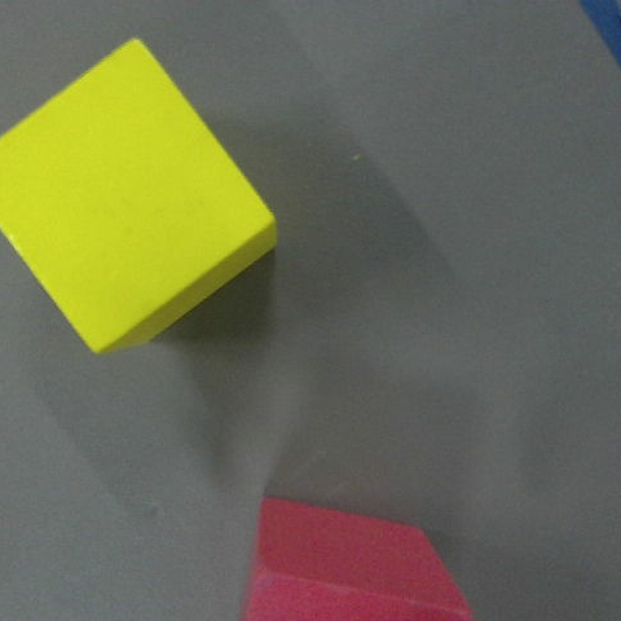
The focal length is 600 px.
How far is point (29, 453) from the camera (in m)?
0.19
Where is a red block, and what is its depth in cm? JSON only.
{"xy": [326, 566], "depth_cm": 14.2}
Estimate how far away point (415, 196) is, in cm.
19.0
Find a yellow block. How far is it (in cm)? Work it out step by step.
Pixel: (113, 190)
Edge pixels: (32, 269), (211, 135)
Span in the image = √((211 − 32)² + (269 − 135)²) = 224 px
Actual span ≈ 4.9 cm
Distance = focal length × actual span ÷ span in the image = 600 × 4.9 ÷ 224 = 13.1 cm
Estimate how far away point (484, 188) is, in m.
0.19
